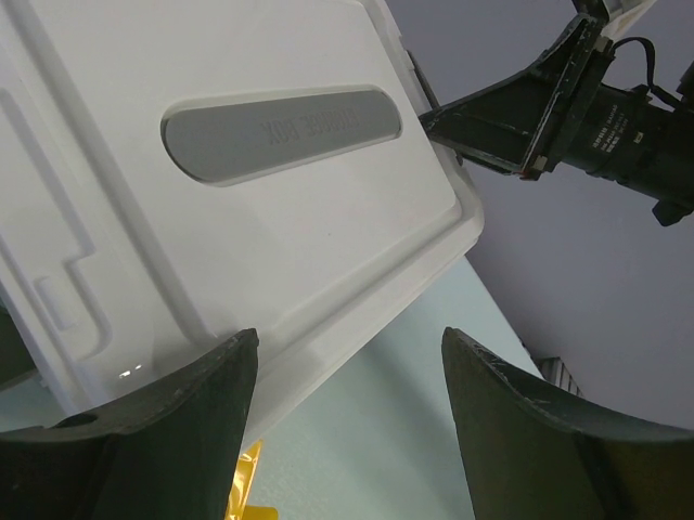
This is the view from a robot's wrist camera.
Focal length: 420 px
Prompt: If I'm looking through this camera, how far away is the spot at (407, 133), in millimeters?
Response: about 275mm

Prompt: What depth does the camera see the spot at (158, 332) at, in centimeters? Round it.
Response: about 13cm

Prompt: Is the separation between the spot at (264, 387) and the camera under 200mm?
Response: yes

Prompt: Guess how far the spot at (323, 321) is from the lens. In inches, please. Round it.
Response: about 7in

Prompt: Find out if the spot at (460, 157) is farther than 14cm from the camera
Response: yes

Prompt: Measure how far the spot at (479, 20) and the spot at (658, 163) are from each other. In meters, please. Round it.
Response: about 0.30m

